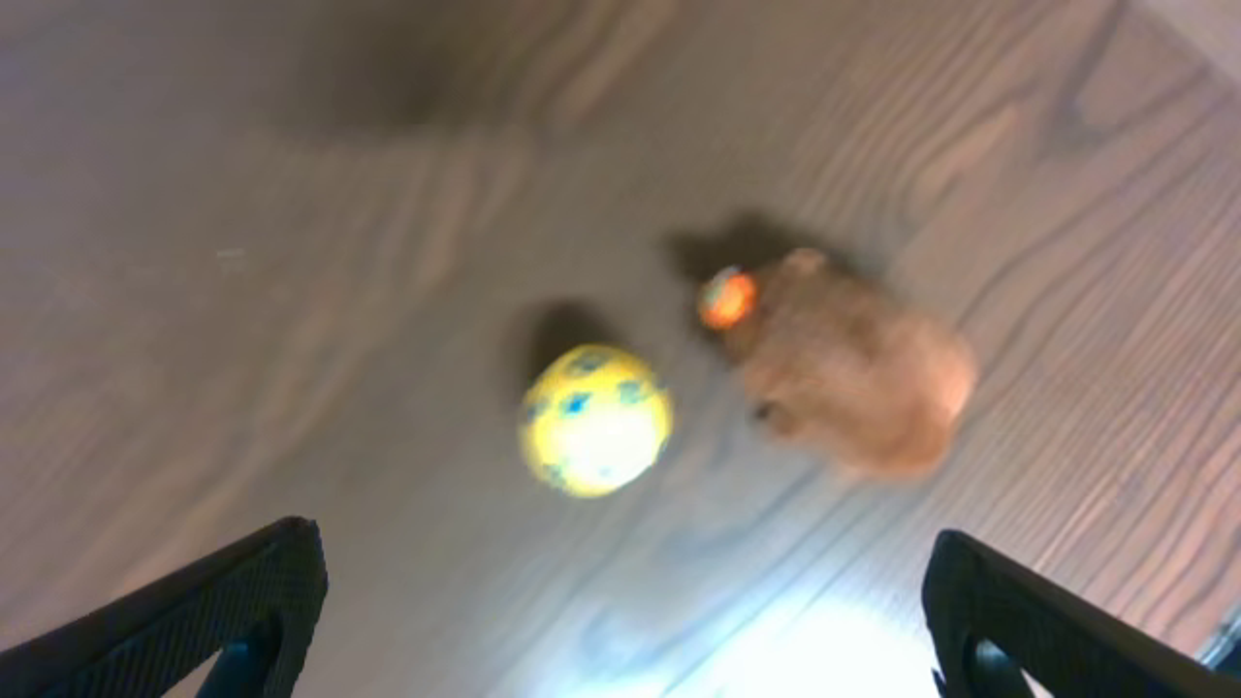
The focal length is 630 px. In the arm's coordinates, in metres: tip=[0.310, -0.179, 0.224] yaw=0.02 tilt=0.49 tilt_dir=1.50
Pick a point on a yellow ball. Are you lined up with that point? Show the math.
Yellow ball: at (596, 408)
Spot straight below the gripper: (597, 451)
Offset right in the picture: about -0.001 m
Offset up in the picture: about 0.019 m
Picture right, in the arm's axes = (cos(yaw), sin(yaw)) = (cos(0.02), sin(0.02)) = (1.000, 0.020)
Picture up, in the arm's axes = (-sin(yaw), cos(yaw)) = (-0.020, 1.000)
Move = offset right * picture right + offset up * picture up = -0.001 * (1.000, 0.020) + 0.019 * (-0.020, 1.000) = (-0.001, 0.019) m
Goal = tip + move = (0.310, -0.179) + (-0.001, 0.019) = (0.309, -0.160) m
Length of the move = sqrt((-0.001)^2 + 0.019^2) = 0.019 m
Lined up (within 0.02 m)? 0.019 < 0.02, so yes
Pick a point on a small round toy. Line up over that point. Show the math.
Small round toy: at (730, 293)
Spot straight below the gripper: (597, 451)
Offset right in the picture: about 0.061 m
Offset up in the picture: about 0.072 m
Picture right, in the arm's axes = (cos(yaw), sin(yaw)) = (cos(0.02), sin(0.02)) = (1.000, 0.020)
Picture up, in the arm's axes = (-sin(yaw), cos(yaw)) = (-0.020, 1.000)
Move = offset right * picture right + offset up * picture up = 0.061 * (1.000, 0.020) + 0.072 * (-0.020, 1.000) = (0.060, 0.073) m
Goal = tip + move = (0.310, -0.179) + (0.060, 0.073) = (0.370, -0.106) m
Length of the move = sqrt(0.060^2 + 0.073^2) = 0.094 m
Lined up before the move (within 0.02 m)? 0.094 >= 0.02, so no
